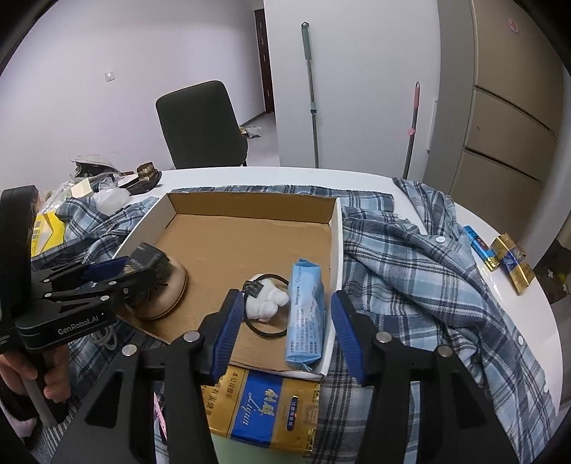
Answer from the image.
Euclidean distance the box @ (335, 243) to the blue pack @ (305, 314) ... 3.3 inches
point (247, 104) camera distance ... 119.0 inches
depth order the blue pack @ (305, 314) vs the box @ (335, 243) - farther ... the box
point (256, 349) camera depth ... 6.5 inches
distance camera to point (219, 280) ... 8.5 inches
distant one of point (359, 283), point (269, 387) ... point (359, 283)
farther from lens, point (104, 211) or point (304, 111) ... point (304, 111)
